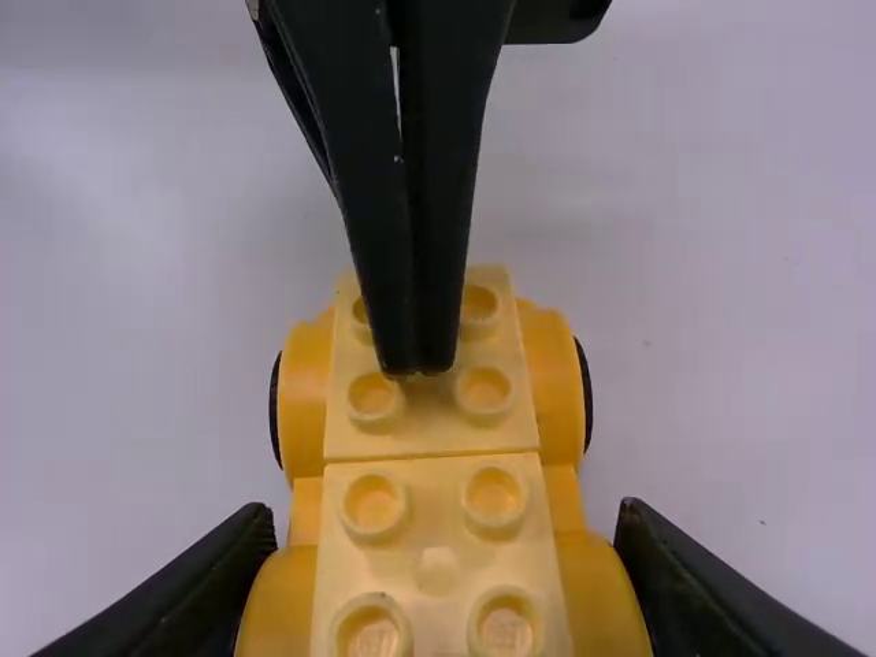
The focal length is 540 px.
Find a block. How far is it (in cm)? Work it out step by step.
Pixel: (435, 561)
Endpoints: (318, 555), (556, 555)
Apparent size = 556 − 318 = 238 px
Actual size ≈ 3.1 cm
Distance from the camera = focal length × actual size ÷ apparent size = 540 × 3.1 ÷ 238 = 7.0 cm
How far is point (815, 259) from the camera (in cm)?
15.7
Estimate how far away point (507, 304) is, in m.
0.089
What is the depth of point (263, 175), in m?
0.187
